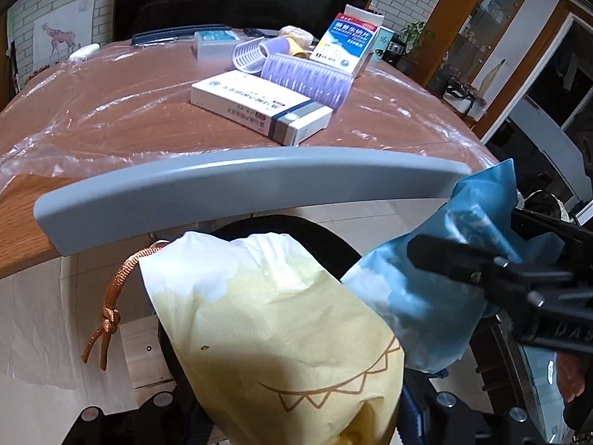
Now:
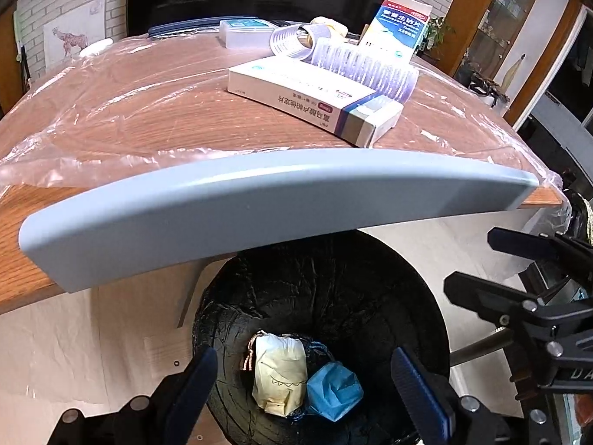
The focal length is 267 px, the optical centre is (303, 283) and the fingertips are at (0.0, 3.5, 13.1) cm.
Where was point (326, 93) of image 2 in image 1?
[264, 104]
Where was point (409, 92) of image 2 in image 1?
[343, 98]
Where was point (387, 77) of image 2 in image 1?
[323, 86]
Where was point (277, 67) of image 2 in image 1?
[230, 83]
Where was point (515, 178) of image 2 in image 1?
[438, 165]
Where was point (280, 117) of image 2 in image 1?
[227, 124]
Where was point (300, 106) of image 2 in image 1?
[242, 115]
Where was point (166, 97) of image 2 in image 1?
[142, 107]
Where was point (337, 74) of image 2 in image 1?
[280, 85]
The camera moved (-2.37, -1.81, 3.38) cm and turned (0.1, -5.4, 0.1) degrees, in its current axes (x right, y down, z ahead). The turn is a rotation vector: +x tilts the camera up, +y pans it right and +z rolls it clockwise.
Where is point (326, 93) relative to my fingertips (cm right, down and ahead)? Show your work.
Same point in image 1: (264, 104)
Lens distortion: too large to triangulate
Estimated depth ≈ 10.9 cm
Right of the camera ≈ 1.2 cm
Down from the camera ≈ -9.6 cm
From the fingertips = (right, down, depth) - fingertips = (1.2, -9.6, 10.9) - (0.0, 3.5, 13.1) = (1.2, -13.1, -2.2) cm
Between the fingers? no
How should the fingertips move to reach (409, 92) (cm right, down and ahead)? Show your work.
Same point in image 1: (343, 98)
Lens distortion: too large to triangulate
Estimated depth ≈ 13.4 cm
Right of the camera ≈ 7.1 cm
Down from the camera ≈ -12.7 cm
From the fingertips = (right, down, depth) - fingertips = (7.1, -12.7, 13.4) - (0.0, 3.5, 13.1) = (7.1, -16.2, 0.3) cm
Between the fingers? no
